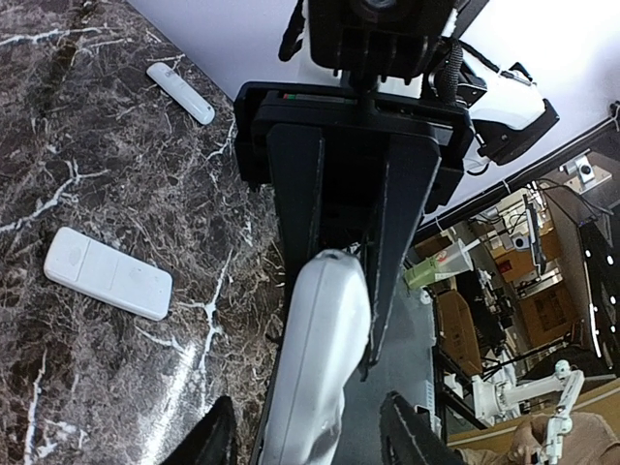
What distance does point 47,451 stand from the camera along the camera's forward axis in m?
0.17

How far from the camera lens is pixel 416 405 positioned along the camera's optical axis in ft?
2.00

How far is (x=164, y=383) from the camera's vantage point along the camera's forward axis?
28.9 centimetres

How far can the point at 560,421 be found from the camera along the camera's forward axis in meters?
0.53

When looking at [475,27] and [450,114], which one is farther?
[475,27]

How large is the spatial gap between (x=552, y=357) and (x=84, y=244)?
3.12 m

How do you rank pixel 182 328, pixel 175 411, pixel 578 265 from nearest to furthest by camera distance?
pixel 175 411
pixel 182 328
pixel 578 265

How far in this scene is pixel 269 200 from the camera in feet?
1.88

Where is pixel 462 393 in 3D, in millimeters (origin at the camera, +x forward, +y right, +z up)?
(806, 464, -461)

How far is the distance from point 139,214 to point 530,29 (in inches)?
30.54

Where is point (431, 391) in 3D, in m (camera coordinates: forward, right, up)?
(0.705, 0.316, -0.384)

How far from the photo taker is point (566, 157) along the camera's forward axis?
608 millimetres

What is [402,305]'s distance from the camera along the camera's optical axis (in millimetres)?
781

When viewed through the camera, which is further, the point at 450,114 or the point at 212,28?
the point at 212,28

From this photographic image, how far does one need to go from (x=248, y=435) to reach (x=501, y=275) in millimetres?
4950

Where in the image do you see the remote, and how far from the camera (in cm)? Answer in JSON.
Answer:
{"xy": [320, 358], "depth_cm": 8.1}

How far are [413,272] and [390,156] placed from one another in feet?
2.65

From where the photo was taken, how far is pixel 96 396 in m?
0.23
